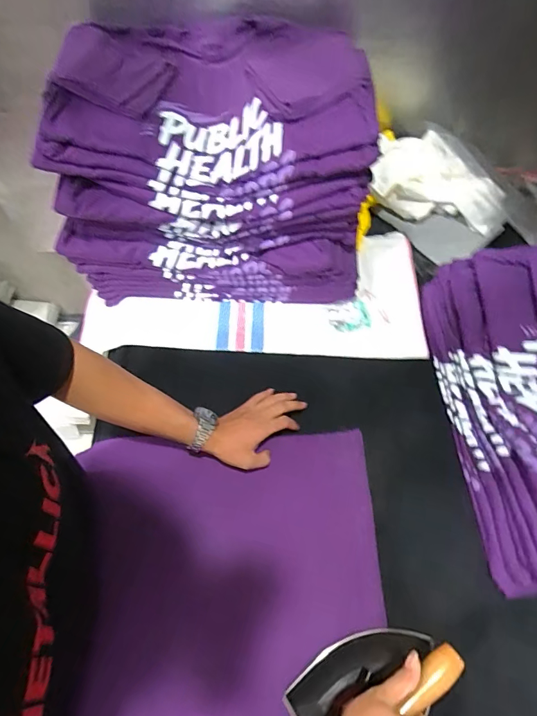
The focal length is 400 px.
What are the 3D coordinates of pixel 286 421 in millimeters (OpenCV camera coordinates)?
(29, 104, 651)

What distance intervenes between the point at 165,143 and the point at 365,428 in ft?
1.935

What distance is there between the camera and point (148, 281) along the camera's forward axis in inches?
30.51

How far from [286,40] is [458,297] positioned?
52.6 centimetres

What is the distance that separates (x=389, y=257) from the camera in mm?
896

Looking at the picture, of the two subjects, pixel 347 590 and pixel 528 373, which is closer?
pixel 347 590

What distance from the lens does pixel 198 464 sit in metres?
0.649

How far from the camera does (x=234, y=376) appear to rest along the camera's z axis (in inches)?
30.56

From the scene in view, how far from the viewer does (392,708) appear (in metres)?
0.415

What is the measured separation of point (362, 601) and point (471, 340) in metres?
0.456

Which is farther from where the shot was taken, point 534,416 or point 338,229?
point 338,229

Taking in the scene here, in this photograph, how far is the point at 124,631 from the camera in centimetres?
52.3

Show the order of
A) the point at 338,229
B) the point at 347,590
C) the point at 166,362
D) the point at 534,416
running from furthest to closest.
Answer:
the point at 166,362, the point at 338,229, the point at 534,416, the point at 347,590

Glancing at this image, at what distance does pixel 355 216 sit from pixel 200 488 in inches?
20.08

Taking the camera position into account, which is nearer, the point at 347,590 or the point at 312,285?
the point at 347,590

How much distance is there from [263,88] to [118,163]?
273 millimetres

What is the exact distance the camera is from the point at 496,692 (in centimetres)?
52.7

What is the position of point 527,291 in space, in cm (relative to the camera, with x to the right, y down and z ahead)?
(43.3, -11.1, 67.2)

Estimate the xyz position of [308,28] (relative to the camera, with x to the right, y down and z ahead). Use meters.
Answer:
(0.068, -0.566, 0.690)

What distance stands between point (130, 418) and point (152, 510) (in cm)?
15.7

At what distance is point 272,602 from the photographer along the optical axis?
1.803ft

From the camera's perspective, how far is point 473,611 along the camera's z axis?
58.7 centimetres

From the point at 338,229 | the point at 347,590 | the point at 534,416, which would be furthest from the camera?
the point at 338,229
